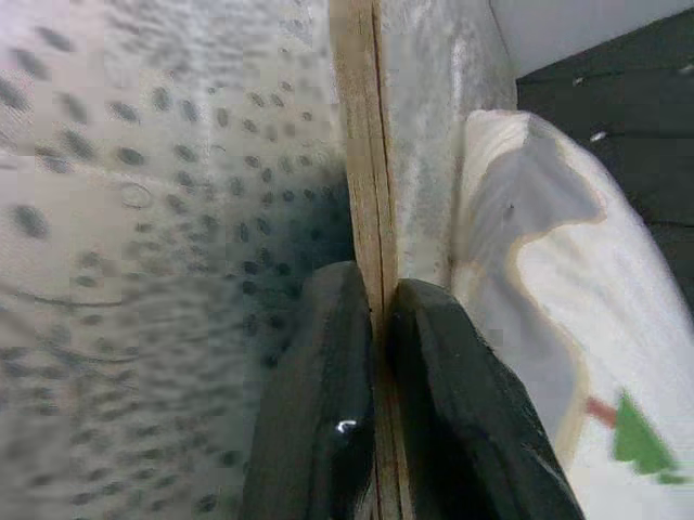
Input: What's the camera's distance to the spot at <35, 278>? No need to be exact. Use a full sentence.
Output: From the lens, the spot at <35, 278> is about 9 cm away.
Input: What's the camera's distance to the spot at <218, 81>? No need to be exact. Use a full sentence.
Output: From the lens, the spot at <218, 81> is about 16 cm away.
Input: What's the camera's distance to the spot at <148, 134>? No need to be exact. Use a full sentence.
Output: From the lens, the spot at <148, 134> is about 13 cm away.
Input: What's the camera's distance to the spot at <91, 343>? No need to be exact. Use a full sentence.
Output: From the lens, the spot at <91, 343> is about 10 cm away.
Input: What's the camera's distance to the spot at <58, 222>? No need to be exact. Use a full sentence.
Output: From the lens, the spot at <58, 222> is about 10 cm away.
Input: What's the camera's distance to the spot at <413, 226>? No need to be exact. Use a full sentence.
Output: From the lens, the spot at <413, 226> is about 31 cm away.
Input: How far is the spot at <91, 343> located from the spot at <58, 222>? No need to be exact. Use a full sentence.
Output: The spot at <91, 343> and the spot at <58, 222> are 3 cm apart.
